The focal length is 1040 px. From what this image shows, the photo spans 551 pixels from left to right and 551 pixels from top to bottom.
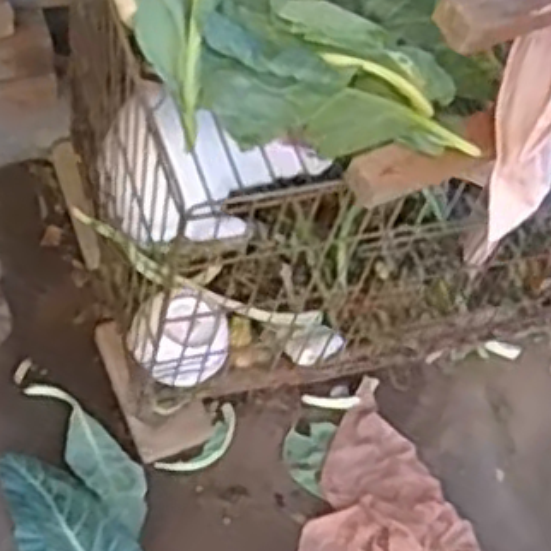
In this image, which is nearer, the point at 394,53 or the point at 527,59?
the point at 527,59

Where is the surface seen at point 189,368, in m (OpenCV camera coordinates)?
(-0.099, 0.107, 1.188)

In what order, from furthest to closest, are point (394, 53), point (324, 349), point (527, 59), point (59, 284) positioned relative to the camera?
point (59, 284) > point (324, 349) > point (394, 53) > point (527, 59)

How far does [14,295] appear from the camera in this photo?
4.563 ft

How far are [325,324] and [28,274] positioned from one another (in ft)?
1.39

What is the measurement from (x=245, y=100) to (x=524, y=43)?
0.875 ft

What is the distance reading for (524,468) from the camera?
133.0cm

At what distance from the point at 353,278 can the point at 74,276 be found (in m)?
0.40

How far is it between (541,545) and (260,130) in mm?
674

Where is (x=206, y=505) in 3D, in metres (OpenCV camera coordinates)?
(-0.086, 0.285, 1.294)

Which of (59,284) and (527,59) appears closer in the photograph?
(527,59)

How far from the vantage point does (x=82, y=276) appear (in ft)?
4.62

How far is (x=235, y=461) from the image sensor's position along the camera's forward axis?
132.6 centimetres

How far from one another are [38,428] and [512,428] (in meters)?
0.60

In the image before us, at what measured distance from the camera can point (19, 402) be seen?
1330 millimetres

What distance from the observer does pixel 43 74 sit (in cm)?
136.3

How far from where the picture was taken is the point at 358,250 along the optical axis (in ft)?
4.10

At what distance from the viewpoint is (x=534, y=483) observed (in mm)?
1326

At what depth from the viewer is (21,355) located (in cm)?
135.8

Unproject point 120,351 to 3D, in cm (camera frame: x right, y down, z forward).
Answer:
(-20.2, 9.9, 135.1)

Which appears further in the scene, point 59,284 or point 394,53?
point 59,284

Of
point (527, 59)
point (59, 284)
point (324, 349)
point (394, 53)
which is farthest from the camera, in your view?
point (59, 284)

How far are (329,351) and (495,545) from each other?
1.057ft
